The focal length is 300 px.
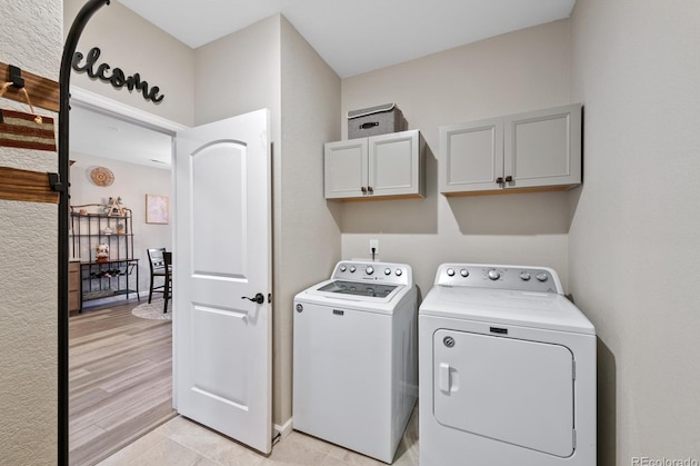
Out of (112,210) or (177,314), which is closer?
(177,314)

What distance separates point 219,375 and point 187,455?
1.45 ft

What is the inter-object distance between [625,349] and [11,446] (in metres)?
2.01

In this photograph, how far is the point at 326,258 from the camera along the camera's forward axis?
2402 millimetres

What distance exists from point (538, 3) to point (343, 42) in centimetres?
125

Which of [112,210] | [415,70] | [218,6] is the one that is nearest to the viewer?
[218,6]

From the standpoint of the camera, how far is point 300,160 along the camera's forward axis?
2.08 m

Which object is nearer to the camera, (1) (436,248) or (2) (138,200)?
(1) (436,248)

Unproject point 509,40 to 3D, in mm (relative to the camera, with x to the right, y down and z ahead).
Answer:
(1116, -1347, 2113)

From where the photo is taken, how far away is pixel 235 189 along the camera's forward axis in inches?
73.5

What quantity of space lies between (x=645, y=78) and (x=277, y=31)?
187 cm

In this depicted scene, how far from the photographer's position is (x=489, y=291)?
6.06ft

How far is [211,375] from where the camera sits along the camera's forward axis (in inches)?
77.5

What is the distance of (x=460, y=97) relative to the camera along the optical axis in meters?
2.25

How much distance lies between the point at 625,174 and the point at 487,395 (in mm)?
1097

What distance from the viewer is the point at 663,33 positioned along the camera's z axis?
911 millimetres

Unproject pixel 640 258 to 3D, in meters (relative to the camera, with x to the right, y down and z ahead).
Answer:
(1.01, 0.09, 1.05)

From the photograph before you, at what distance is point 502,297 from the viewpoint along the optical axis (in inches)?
66.8

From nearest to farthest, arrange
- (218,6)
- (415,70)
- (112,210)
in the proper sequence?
(218,6) → (415,70) → (112,210)

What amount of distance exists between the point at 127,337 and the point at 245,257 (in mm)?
2892

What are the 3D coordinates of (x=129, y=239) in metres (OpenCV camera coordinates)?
(-4.22, 0.13, 5.67)

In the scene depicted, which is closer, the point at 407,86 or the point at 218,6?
the point at 218,6

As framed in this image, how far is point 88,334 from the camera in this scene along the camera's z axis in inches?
143
